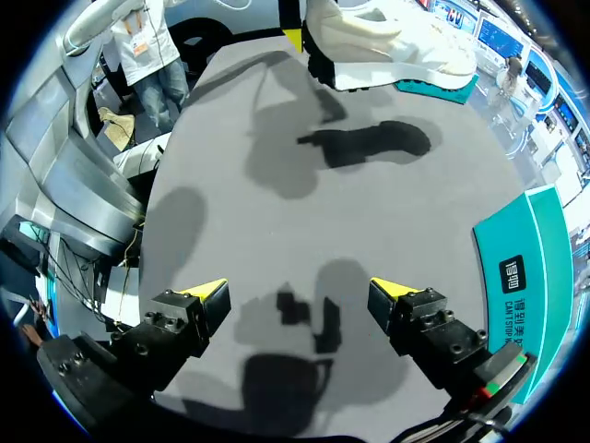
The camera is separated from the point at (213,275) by 250 mm.
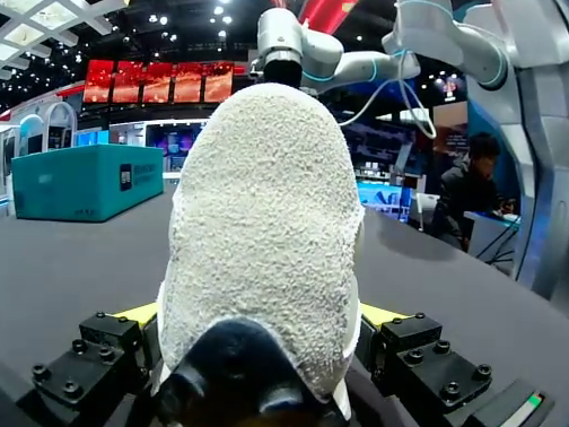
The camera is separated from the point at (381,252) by 308 mm.
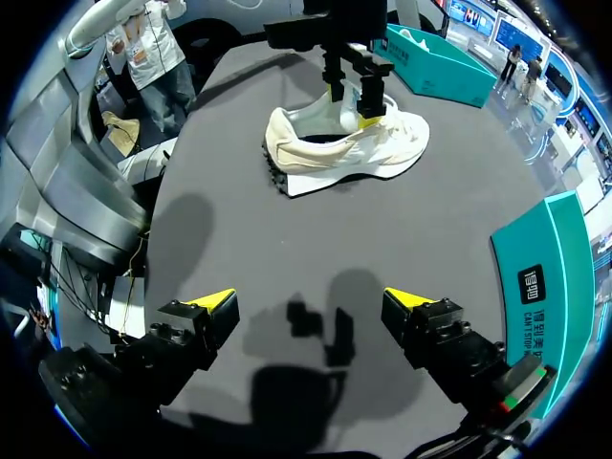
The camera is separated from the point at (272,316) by 233 mm.
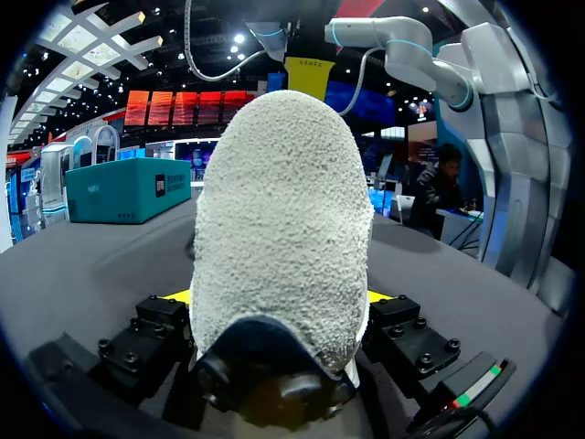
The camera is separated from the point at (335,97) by 2065 mm.
